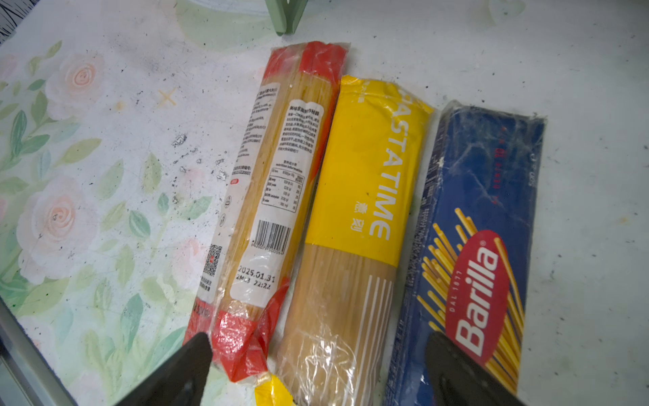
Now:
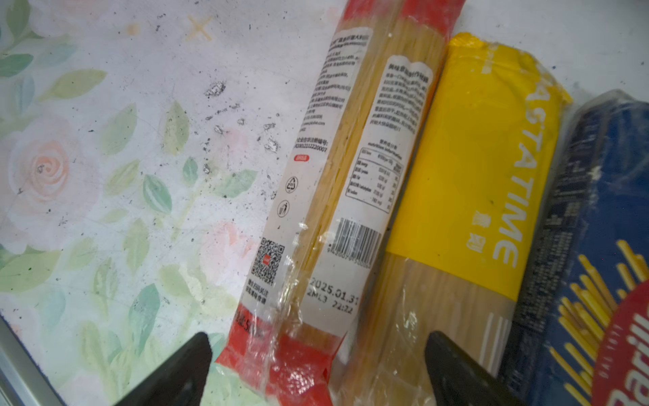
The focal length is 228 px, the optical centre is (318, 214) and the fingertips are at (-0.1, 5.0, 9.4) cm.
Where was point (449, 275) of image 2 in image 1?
[340, 251]
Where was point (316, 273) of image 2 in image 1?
[242, 262]
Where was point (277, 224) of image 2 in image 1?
[218, 232]
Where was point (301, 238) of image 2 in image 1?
[232, 239]
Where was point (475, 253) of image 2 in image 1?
[356, 233]
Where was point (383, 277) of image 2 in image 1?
[300, 262]
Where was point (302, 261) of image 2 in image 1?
[233, 255]
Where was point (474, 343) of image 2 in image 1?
[359, 300]
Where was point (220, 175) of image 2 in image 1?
[185, 203]
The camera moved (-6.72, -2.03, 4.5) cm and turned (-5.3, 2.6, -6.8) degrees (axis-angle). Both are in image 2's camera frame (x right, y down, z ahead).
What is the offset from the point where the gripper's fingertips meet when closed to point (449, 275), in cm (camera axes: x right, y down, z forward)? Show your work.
In image 1: (340, 251)
Lens distortion: small
Without the rotation = (340, 251) rotated by (5.3, -2.6, 6.8) degrees = (326, 231)
Shift in x = 326 - 449 = -123 px
Pixels from centre = 326 - 318 = 8 px
Depth = (focal length * move right - pixels from centre * move ahead) / shift = (228 * (-6.72) - 8 * 4.5) / (-123) = (-1532.16 - 36) / (-123) = -1568.16 / (-123) = 12.7 cm
Right of the camera ≈ 7.3 cm
Down from the camera ≈ 3.2 cm
Offset = (right, down, depth) - fingertips = (7.3, 3.2, 12.7) - (-0.1, 5.0, 9.4) = (7.4, -1.8, 3.3) cm
Is that point where the fingertips would close? no
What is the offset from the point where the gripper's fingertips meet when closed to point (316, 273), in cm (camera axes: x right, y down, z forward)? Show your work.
In image 1: (242, 262)
Lens distortion: small
Without the rotation = (242, 262) rotated by (5.3, -2.6, 6.8) degrees = (227, 231)
Shift in x = 227 - 316 = -89 px
Pixels from centre = 227 - 318 = -91 px
Depth = (focal length * move right - pixels from centre * move ahead) / shift = (228 * (-6.72) - (-91) * 4.5) / (-89) = (-1532.16 - (-409.5)) / (-89) = -1122.66 / (-89) = 12.6 cm
Right of the camera ≈ -0.1 cm
Down from the camera ≈ 3.0 cm
Offset = (right, down, depth) - fingertips = (-0.1, 3.0, 12.6) - (-0.1, 5.0, 9.4) = (0.0, -2.0, 3.2) cm
Is that point where the fingertips would close? no
